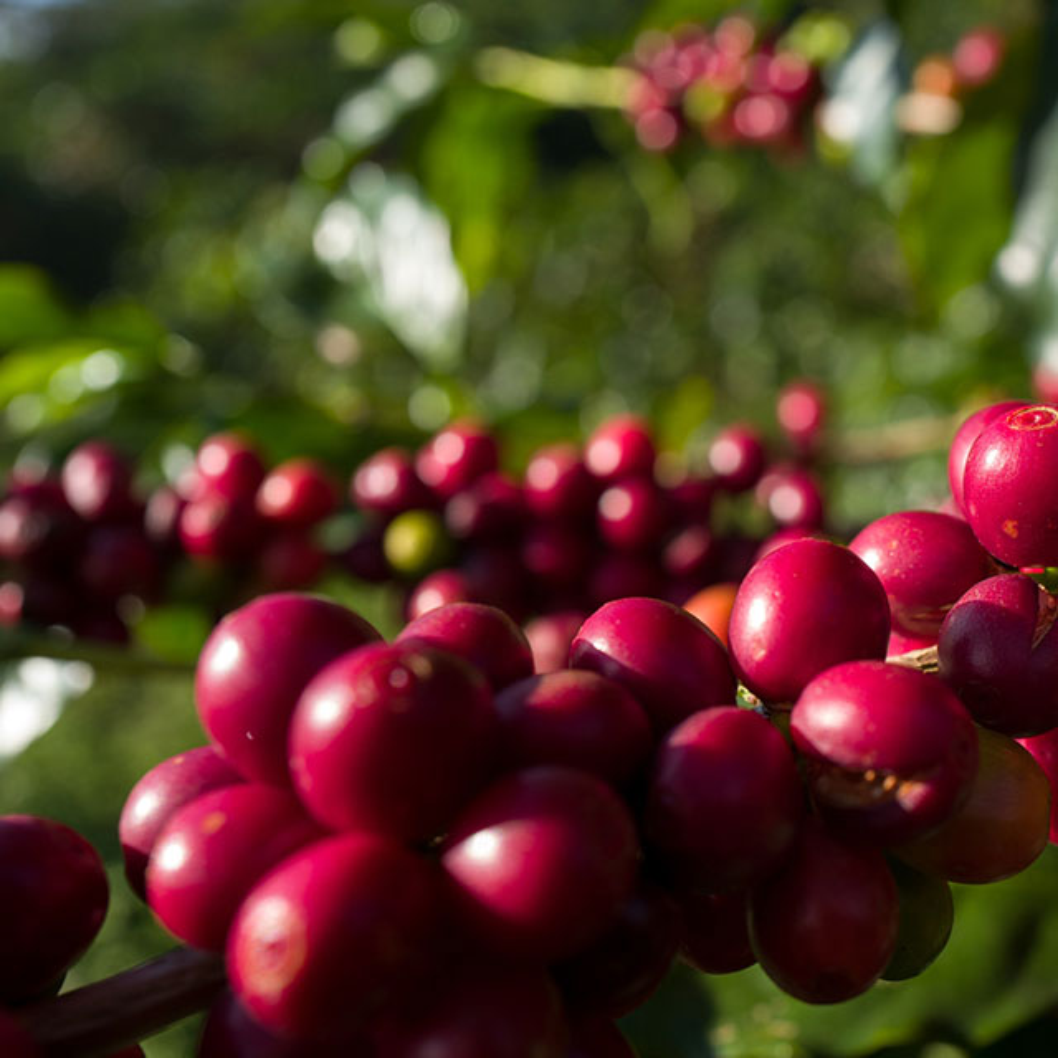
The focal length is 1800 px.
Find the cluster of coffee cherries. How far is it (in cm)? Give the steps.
Position in the image: (582, 514)
Edges: (354, 544), (820, 488)
Size in the image = sqrt((820 - 354)^2 + (544 - 488)^2) = 469 px
Actual size ≈ 7.6 cm
Depth = focal length * actual size / size in the image = 1800 * 7.6 / 469 = 29.2 cm
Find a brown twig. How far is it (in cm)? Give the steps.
Position in the image: (126, 1005)
Edges: (35, 1038), (223, 969)
Size in the image = sqrt((223 - 35)^2 + (1038 - 969)^2) = 200 px
Actual size ≈ 1.5 cm
Depth = focal length * actual size / size in the image = 1800 * 1.5 / 200 = 13.5 cm
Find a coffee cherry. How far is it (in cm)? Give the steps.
Position in the image: (331, 934)
Edges: (248, 1010), (419, 857)
Size in the image = sqrt((419 - 248)^2 + (1010 - 857)^2) = 229 px
Actual size ≈ 1.6 cm
Depth = focal length * actual size / size in the image = 1800 * 1.6 / 229 = 12.6 cm
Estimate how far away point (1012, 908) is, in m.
0.248
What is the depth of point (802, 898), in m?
0.141
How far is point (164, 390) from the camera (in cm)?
36.7
